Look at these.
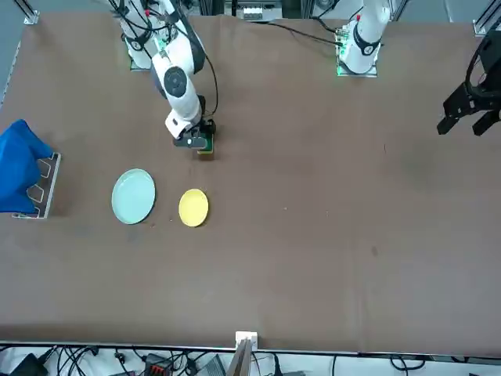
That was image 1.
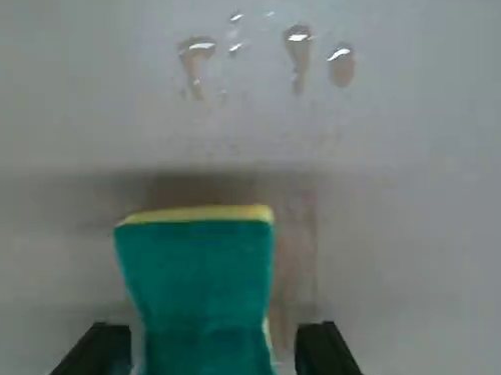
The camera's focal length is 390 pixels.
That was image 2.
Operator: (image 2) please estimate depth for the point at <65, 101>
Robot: 17.7 cm
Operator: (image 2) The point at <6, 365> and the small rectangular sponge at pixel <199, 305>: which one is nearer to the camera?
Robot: the small rectangular sponge at pixel <199, 305>
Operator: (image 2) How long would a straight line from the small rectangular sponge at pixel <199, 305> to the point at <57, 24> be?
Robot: 13.8 cm
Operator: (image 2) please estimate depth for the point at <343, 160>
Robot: 18.6 cm
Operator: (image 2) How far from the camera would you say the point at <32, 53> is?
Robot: 17.2 cm
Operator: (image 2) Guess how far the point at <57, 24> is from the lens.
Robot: 17.0 cm
